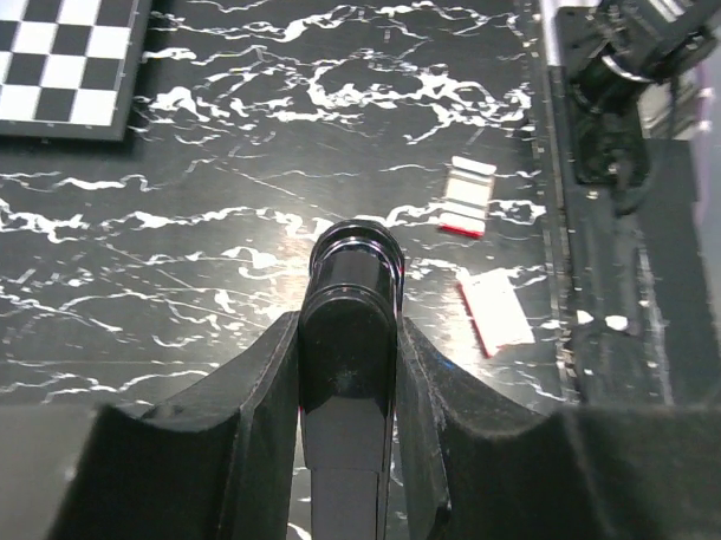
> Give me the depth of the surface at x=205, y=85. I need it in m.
Somewhere near 0.451 m.
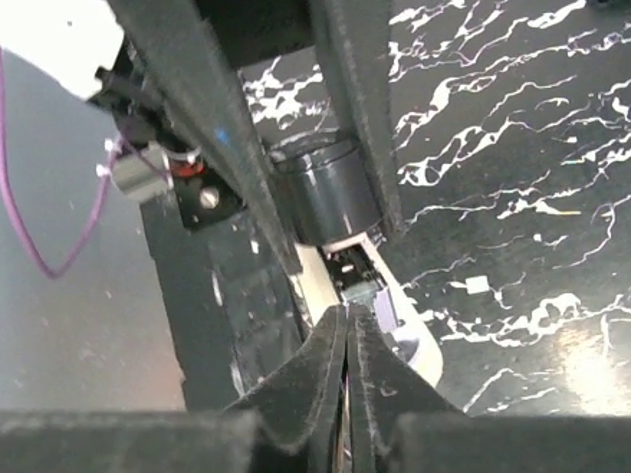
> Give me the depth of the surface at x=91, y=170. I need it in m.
Somewhere near 0.622 m.
